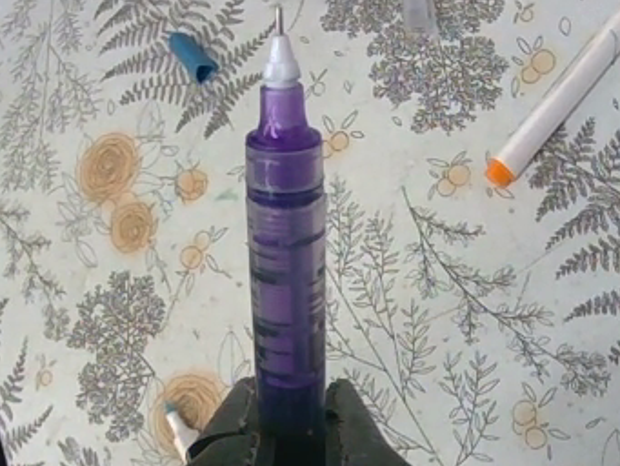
Query: Compute the norm of the vector from the surface at [311, 197] to the surface at [419, 368]. (Unit: cm)
Result: 23.4 cm.
Query: How far away from the viewer does the surface at [326, 465] sit? (Unit: cm)
Result: 9.8 cm.
Query: How far is it from the surface at [451, 465] over to the surface at [326, 465]? (Unit: cm)
Result: 22.5 cm.
Query: Next, the distance between the surface at [528, 99] and the surface at [80, 417]. (Unit: cm)
Result: 26.0 cm.
Query: Nearer to camera: the surface at [80, 417], or the surface at [451, 465]?
Result: The surface at [451, 465].
Query: The surface at [528, 99] and the surface at [311, 197]: which of them is farther from the lens?
Result: The surface at [528, 99].
Query: which one closer to camera, the surface at [419, 368] or the surface at [244, 450]?
Result: The surface at [244, 450].
